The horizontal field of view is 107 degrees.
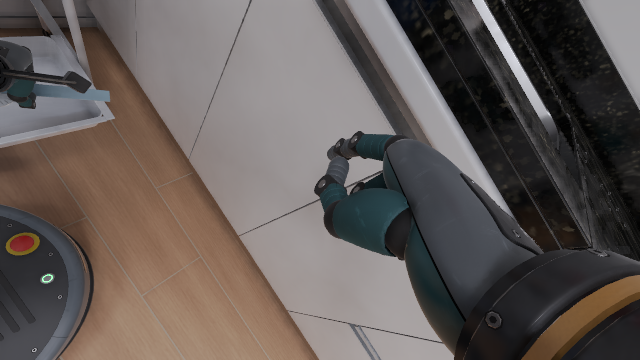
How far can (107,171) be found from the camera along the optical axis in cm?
81.6

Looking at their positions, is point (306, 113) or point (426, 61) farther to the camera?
point (306, 113)

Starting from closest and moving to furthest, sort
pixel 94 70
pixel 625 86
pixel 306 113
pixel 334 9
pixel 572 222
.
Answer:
pixel 572 222, pixel 334 9, pixel 306 113, pixel 625 86, pixel 94 70

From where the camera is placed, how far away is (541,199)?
0.748ft

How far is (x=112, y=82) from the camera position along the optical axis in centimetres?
91.0

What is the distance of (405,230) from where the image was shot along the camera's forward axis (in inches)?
3.59

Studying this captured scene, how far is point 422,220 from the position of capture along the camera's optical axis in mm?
85

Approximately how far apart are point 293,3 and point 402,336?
25.18 inches

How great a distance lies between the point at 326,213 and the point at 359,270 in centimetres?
41.4

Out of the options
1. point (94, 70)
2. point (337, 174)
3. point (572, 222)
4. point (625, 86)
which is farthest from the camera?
point (94, 70)

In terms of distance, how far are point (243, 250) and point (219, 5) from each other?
0.831 metres

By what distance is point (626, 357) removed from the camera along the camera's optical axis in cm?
3.9

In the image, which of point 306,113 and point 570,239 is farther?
point 306,113

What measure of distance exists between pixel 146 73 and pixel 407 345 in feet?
3.471

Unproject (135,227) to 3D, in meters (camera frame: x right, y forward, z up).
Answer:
(-0.623, 0.811, -0.160)

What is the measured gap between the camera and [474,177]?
0.253 m

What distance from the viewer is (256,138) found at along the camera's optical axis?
53.7 cm

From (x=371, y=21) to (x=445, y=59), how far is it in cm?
8.6

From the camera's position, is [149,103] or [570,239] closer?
[570,239]

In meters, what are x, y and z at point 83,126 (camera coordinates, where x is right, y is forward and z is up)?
(-0.656, 0.667, 0.148)

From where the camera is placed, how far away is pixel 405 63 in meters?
0.247

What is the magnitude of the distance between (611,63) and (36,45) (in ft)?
4.610

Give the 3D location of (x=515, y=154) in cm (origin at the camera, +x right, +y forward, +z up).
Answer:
(18.3, 22.6, 2.4)
